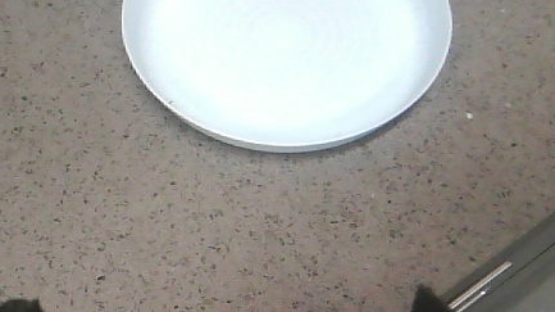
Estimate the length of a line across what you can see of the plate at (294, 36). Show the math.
Actual span ≈ 18.0 cm
Edges: (123, 37), (450, 37)
Apparent span = 450 - 123 = 327 px
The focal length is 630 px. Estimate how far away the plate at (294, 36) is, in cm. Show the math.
Depth = focal length · actual span / apparent span = 630 · 18.0 / 327 = 34.7 cm
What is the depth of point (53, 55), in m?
0.367
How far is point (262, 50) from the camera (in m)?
0.361
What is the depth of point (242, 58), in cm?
35.8
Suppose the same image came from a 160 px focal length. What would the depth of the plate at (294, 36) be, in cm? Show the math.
Depth = focal length · actual span / apparent span = 160 · 18.0 / 327 = 8.8 cm
